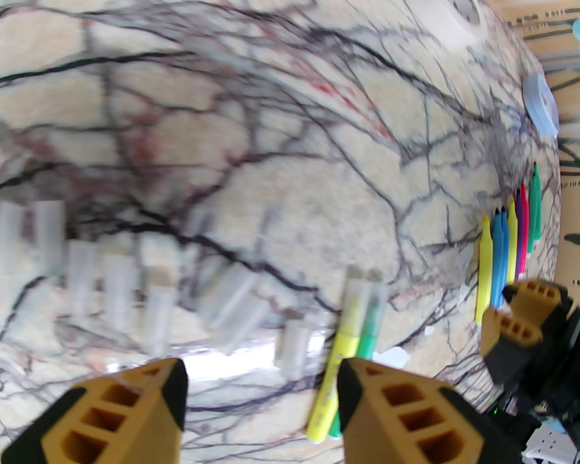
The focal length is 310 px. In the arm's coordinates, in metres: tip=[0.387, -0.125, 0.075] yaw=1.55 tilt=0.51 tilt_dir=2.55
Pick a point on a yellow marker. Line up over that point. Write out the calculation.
Yellow marker: at (357, 297)
Going straight down, the gripper lands at: (210, 303)
Gap right in the image ≈ 0.087 m
Gap up in the image ≈ -0.003 m
Image right, in the arm's axes = (cos(yaw), sin(yaw)) = (cos(1.55), sin(1.55)) = (0.021, 1.000)
Image up, in the arm's axes = (-sin(yaw), cos(yaw)) = (-1.000, 0.021)
Move = gap right × image right + gap up × image up = 0.087 × (0.021, 1.000) + (-0.003) × (-1.000, 0.021) = (0.005, 0.087) m
New position = tip + move = (0.387, -0.125) + (0.005, 0.087) = (0.392, -0.038) m
Distance to move = √(0.005² + 0.087²) = 0.087 m
Lined up before moving (within 0.02 m)? 0.087 ≥ 0.02, so no
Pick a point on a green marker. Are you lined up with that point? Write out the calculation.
Green marker: at (375, 311)
Going straight down, the gripper lands at: (210, 303)
Gap right in the image ≈ 0.101 m
Gap up in the image ≈ -0.016 m
Image right, in the arm's axes = (cos(yaw), sin(yaw)) = (cos(1.55), sin(1.55)) = (0.021, 1.000)
Image up, in the arm's axes = (-sin(yaw), cos(yaw)) = (-1.000, 0.021)
Move = gap right × image right + gap up × image up = 0.101 × (0.021, 1.000) + (-0.016) × (-1.000, 0.021) = (0.018, 0.101) m
New position = tip + move = (0.387, -0.125) + (0.018, 0.101) = (0.405, -0.024) m
Distance to move = √(0.018² + 0.101²) = 0.103 m
Lined up (within 0.02 m)? 0.103 ≥ 0.02, so no
